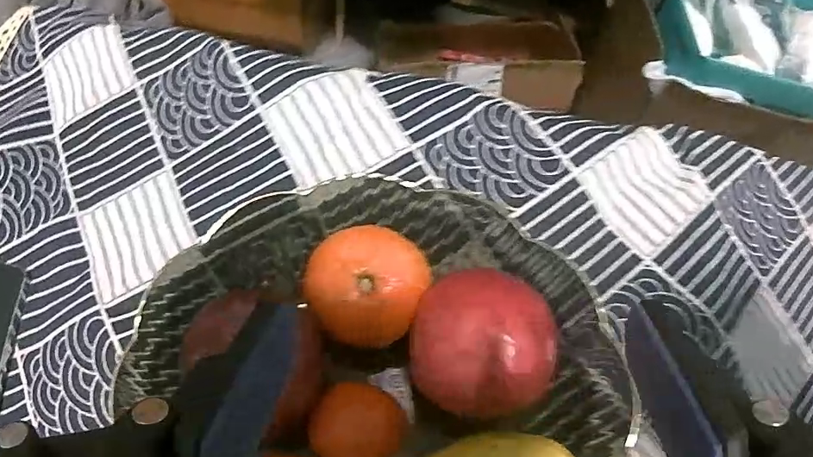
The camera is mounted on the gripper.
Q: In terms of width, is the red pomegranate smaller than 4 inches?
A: yes
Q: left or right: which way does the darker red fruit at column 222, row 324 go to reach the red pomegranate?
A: right
